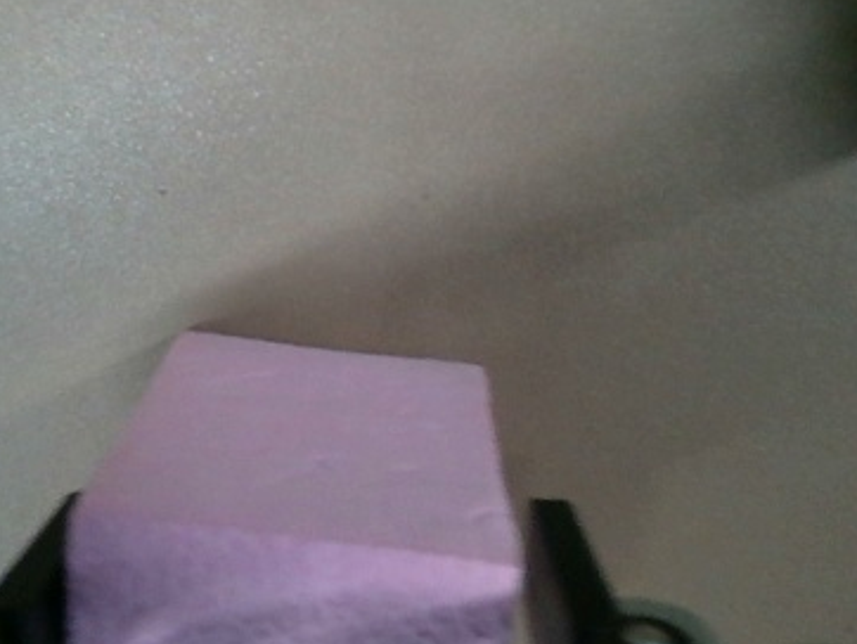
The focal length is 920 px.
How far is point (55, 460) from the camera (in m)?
0.189
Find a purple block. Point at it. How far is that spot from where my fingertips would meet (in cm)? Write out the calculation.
Where the fingertips would meet: at (319, 560), depth ~ 16.4 cm
Purple block: at (299, 576), depth ~ 11.9 cm
Ahead = object depth - fingertip depth = 11.9 - 16.4 = -4.5 cm
Right of the fingertips ~ 0.0 cm
Down from the fingertips ~ -1.5 cm
Total distance = sqrt(ahead**2 + right**2 + down**2) = sqrt((-4.5)**2 + 0.0**2 + (-1.5)**2) = 4.7 cm
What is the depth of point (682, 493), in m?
0.184
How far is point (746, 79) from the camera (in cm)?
16.3
